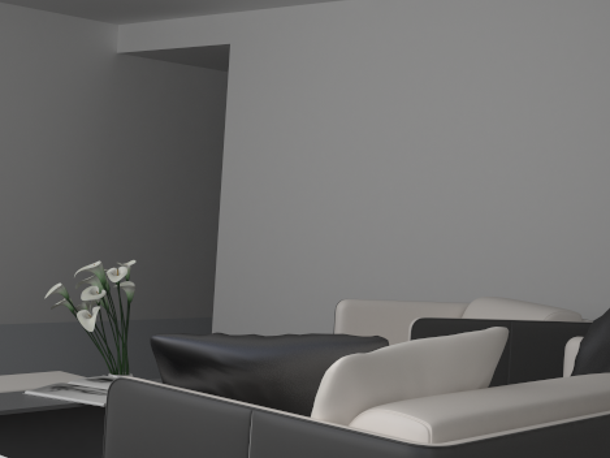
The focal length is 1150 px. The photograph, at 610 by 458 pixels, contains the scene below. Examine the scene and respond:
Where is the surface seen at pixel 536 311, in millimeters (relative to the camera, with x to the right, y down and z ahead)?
(999, 355, 5022)

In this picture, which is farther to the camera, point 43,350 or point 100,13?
point 100,13

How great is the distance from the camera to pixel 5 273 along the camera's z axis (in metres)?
8.90

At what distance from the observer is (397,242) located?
746 centimetres

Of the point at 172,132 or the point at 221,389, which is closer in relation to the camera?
the point at 221,389

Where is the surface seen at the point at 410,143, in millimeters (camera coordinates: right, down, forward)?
(676, -551, 7406)

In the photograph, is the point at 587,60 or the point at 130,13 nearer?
the point at 587,60

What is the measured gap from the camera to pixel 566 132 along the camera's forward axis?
6642 millimetres

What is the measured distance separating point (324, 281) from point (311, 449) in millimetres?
5635

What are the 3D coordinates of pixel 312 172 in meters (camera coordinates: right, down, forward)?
(0.05, -0.40, 7.98)

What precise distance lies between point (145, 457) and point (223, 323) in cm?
601

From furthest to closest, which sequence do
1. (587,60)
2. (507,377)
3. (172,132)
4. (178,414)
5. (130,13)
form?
1. (172,132)
2. (130,13)
3. (587,60)
4. (507,377)
5. (178,414)

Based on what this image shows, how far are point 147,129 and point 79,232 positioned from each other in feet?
3.65

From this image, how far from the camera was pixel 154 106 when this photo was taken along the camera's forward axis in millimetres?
9879

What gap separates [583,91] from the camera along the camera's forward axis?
6573mm

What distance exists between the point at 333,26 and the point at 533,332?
11.9 ft

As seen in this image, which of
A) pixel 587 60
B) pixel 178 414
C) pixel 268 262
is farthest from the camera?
pixel 268 262

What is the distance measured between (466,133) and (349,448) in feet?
16.8

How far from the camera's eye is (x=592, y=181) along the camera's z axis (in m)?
6.52

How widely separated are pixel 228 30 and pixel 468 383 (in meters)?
6.44

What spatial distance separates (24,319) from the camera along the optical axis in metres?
9.05

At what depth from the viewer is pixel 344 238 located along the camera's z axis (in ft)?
25.5

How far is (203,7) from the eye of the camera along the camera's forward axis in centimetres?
842
